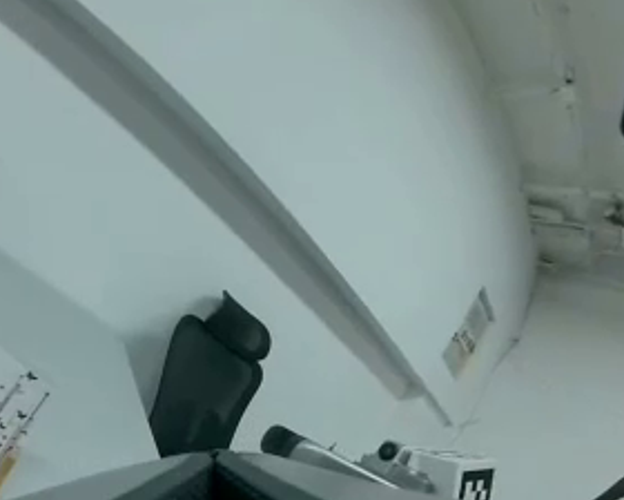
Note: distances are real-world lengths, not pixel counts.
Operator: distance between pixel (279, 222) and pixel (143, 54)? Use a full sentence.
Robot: Pixel (279, 222) and pixel (143, 54) are 0.73m apart.
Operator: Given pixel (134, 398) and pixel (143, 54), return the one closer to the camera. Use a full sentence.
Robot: For pixel (134, 398) versus pixel (143, 54), closer to the camera is pixel (134, 398).
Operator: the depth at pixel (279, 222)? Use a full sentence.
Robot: The z-distance from the camera to pixel (279, 222) is 1.29m.
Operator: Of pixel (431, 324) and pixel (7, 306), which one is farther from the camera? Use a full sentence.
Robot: Checking pixel (7, 306) against pixel (431, 324), the farther from the camera turns out to be pixel (431, 324).
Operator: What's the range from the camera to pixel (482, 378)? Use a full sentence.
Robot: The z-distance from the camera to pixel (482, 378) is 2.46m.
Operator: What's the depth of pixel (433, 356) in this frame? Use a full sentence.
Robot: In this image, the depth of pixel (433, 356) is roughly 1.93m.
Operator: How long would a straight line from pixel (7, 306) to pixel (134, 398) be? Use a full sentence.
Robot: The straight-line distance between pixel (7, 306) and pixel (134, 398) is 0.36m.
